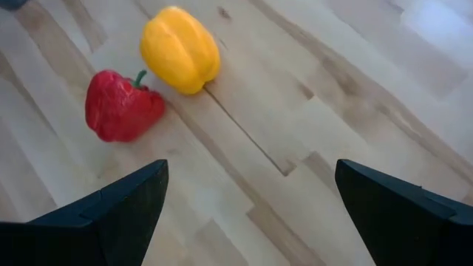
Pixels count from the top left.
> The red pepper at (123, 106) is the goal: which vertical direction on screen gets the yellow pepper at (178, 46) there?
Down
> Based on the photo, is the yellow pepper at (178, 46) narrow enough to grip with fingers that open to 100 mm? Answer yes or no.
Yes
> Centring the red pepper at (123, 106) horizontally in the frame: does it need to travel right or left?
Right
